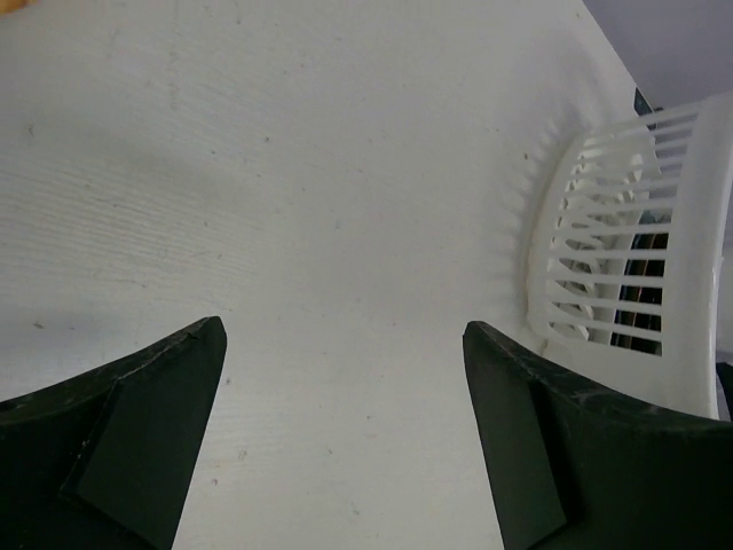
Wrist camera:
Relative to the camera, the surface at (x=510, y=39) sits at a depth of 41.7cm.
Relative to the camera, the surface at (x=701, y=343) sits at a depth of 32.0cm.
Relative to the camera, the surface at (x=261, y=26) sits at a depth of 25.0cm.
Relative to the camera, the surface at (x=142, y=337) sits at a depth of 21.8cm.
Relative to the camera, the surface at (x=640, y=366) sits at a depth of 37.0cm.
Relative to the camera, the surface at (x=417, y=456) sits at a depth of 36.0cm.
